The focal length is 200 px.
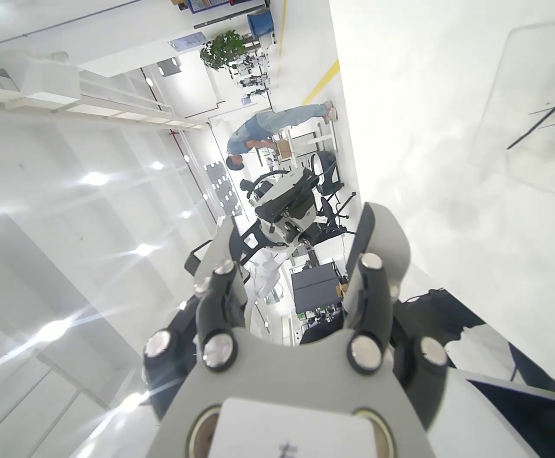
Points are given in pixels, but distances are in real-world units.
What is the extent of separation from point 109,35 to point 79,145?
221.7cm

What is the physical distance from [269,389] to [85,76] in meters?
6.575

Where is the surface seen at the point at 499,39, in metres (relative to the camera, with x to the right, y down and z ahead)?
(0.170, -0.145, 0.158)

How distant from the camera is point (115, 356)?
3.627 m

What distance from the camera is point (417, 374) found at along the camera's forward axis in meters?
0.062

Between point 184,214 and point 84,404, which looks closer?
point 84,404

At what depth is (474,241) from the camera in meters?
0.234

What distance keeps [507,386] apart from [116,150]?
6.190m

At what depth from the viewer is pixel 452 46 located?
19.7 centimetres

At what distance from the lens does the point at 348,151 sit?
7.772ft

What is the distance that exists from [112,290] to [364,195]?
492.9 centimetres

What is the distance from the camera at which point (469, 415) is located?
24.9 cm

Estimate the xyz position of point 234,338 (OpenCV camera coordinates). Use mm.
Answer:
(-19, 39, 60)

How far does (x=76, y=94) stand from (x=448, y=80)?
5.863 meters

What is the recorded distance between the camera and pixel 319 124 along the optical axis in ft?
10.647

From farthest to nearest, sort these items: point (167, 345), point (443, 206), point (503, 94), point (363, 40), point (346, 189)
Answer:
point (346, 189) → point (363, 40) → point (443, 206) → point (503, 94) → point (167, 345)

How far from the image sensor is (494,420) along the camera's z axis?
0.238 meters

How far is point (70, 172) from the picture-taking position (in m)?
3.516

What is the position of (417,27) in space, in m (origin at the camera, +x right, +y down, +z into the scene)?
(0.148, -0.224, 0.232)

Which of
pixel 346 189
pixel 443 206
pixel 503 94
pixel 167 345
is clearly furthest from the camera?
pixel 346 189

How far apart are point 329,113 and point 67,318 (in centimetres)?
527.9

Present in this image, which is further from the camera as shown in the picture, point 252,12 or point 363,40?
point 252,12

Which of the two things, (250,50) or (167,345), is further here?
(250,50)
